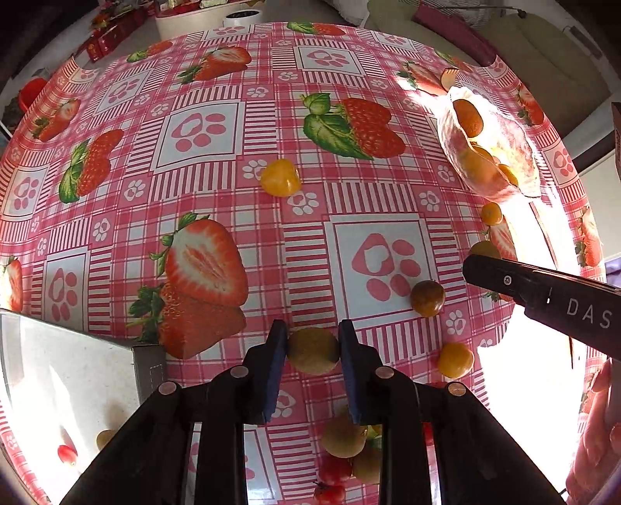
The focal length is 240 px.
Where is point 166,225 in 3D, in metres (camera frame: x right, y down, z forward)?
(-0.095, -0.026, 0.133)

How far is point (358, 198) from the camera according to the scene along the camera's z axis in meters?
0.154

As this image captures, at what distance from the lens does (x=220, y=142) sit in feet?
0.494

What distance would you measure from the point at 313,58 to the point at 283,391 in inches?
12.13

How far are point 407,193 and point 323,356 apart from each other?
5.07 inches

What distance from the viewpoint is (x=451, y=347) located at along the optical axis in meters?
0.127

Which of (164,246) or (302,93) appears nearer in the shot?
(164,246)

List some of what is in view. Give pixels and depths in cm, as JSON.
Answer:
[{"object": "brownish fruit", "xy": [313, 350], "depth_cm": 10.2}, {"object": "pink checked oilcloth", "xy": [217, 202], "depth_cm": 14.0}]

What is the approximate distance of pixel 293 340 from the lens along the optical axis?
10.5cm

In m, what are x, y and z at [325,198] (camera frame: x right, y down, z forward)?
(0.008, -0.043, 0.151)

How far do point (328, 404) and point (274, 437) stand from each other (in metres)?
0.039

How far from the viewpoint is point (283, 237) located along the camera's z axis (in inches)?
5.56

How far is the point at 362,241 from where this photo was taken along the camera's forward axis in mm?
147

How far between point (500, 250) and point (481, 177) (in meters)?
0.069

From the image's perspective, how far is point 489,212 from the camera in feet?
0.517

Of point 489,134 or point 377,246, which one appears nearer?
point 377,246

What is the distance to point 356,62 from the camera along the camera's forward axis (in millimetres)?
201

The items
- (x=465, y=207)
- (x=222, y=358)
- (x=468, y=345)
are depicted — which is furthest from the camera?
(x=465, y=207)
